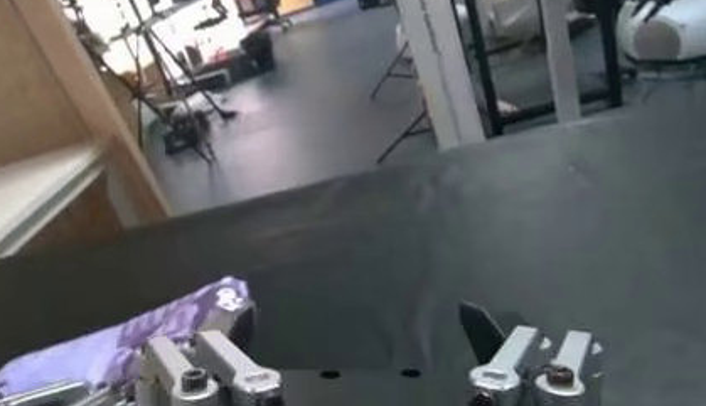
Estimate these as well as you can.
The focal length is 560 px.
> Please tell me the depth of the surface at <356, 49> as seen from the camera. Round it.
4.6 m
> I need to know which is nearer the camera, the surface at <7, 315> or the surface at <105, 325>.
The surface at <105, 325>
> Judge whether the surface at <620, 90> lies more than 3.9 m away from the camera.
No
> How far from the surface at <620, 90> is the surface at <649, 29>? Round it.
0.4 m
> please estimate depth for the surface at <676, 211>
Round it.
0.5 m
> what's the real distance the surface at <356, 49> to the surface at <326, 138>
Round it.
1.8 m
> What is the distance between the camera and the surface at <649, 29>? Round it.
2.4 m
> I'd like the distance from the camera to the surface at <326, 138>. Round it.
3.1 m
